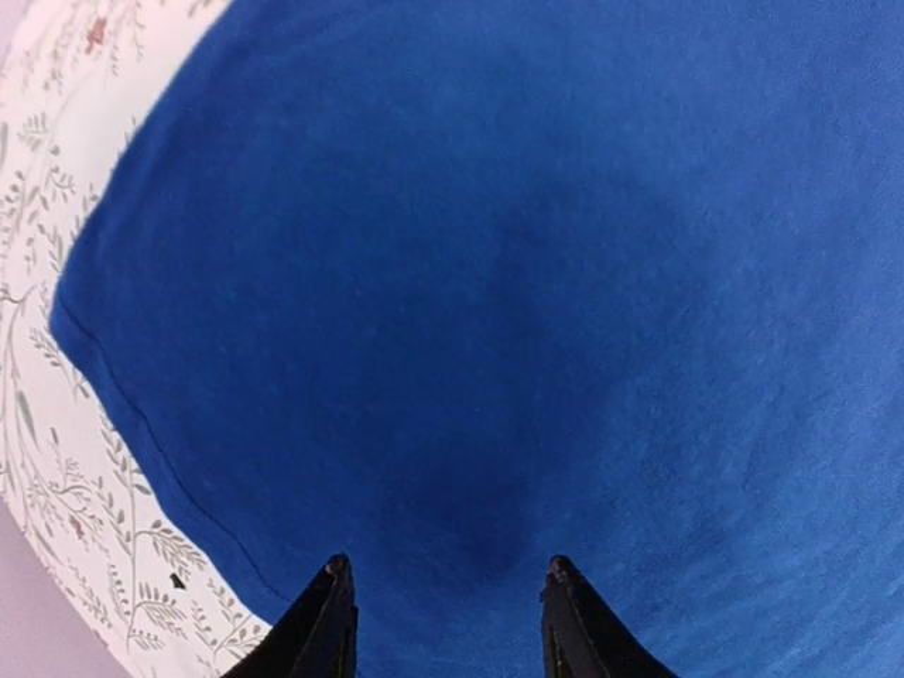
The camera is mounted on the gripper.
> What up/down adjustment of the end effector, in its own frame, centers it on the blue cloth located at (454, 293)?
The TCP, moving up or down in the end effector's frame to center on the blue cloth located at (454, 293), needs to go 5.2 cm up.
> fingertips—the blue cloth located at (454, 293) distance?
The gap between the jaw tips and the blue cloth located at (454, 293) is about 6.1 cm.
